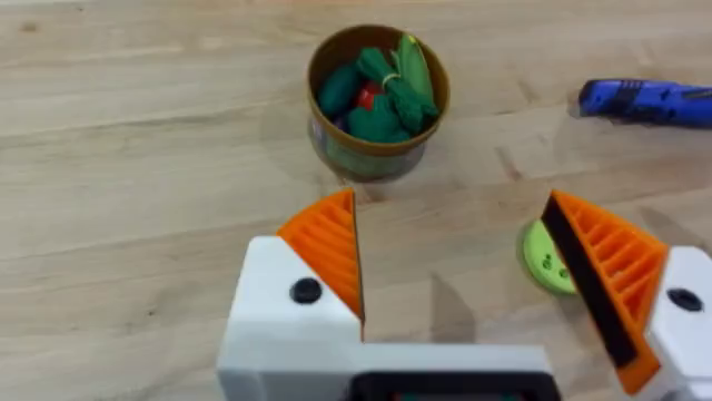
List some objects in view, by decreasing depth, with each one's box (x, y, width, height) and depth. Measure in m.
1. blue 3D pen: [578, 79, 134, 48]; 0.405 m
2. green toy vegetable: [317, 63, 47, 55]; 0.339 m
3. green toy vegetable: [347, 95, 62, 48]; 0.324 m
4. green toy vegetable: [392, 35, 41, 66]; 0.320 m
5. green toy vegetable: [356, 48, 82, 87]; 0.314 m

